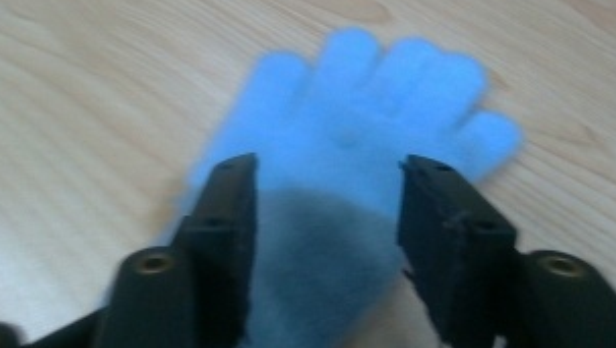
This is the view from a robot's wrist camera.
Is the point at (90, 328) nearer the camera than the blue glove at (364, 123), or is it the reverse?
The point at (90, 328), it seems.
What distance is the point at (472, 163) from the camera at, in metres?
The camera is 0.137 metres from the point at (472, 163).
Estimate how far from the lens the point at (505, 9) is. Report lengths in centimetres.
The camera is 17.7 centimetres from the point at (505, 9).
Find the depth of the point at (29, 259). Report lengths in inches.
Its depth is about 5.1 inches.
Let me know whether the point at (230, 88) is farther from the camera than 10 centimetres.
Yes.
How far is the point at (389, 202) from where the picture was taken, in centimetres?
The point at (389, 202) sits about 11.2 centimetres away.
